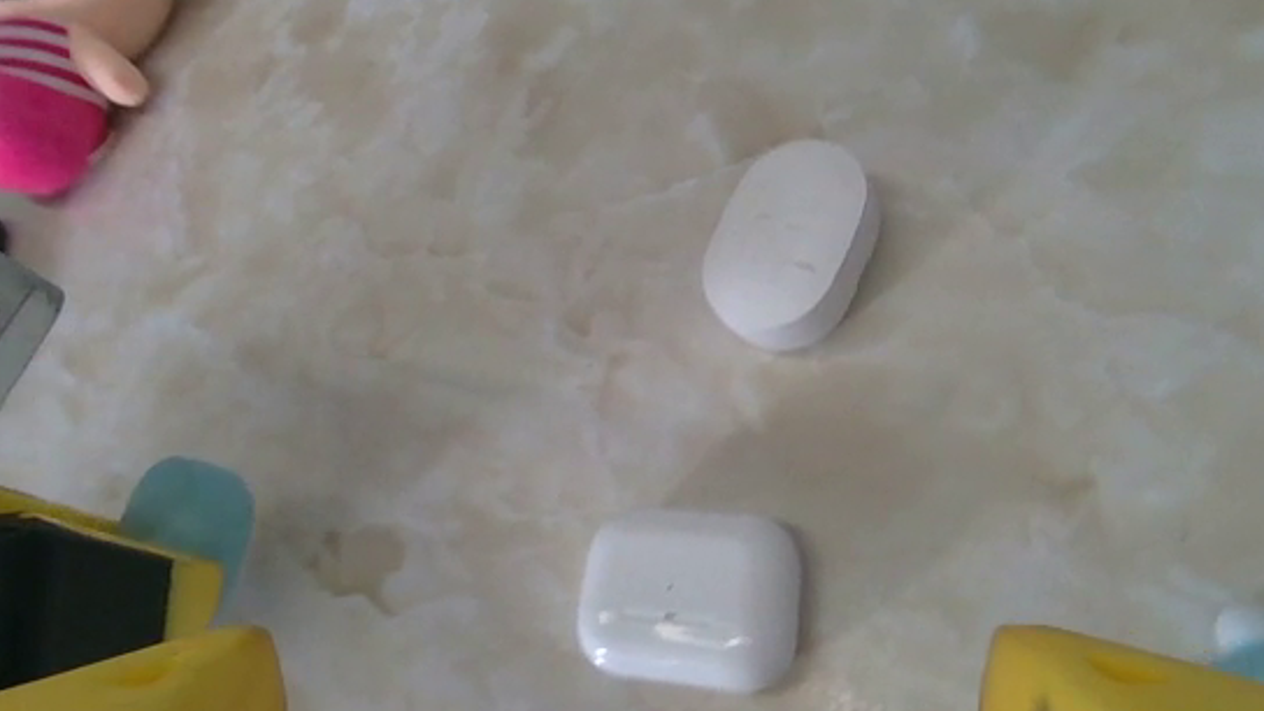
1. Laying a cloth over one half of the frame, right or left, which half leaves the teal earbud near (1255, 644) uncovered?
Left
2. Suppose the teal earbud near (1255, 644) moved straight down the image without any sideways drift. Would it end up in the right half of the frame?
Yes
